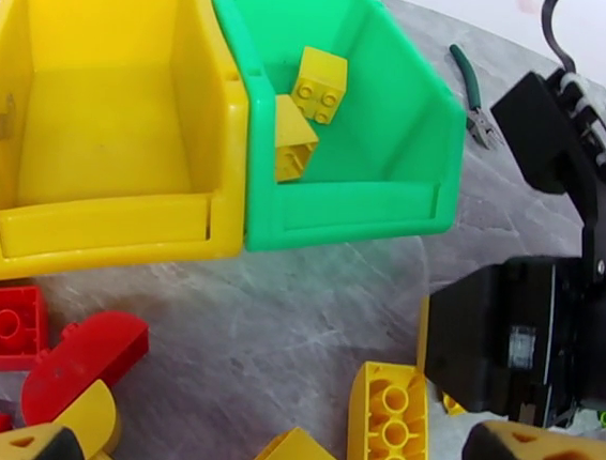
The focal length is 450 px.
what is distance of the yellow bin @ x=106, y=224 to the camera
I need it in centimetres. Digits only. 16.9
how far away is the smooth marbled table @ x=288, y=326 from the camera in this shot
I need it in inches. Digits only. 8.4
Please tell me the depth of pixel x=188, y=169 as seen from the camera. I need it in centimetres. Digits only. 24.1
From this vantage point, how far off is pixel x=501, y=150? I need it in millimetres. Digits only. 359
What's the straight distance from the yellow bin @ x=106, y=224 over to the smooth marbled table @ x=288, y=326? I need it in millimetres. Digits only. 98
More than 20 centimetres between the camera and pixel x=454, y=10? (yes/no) Yes.
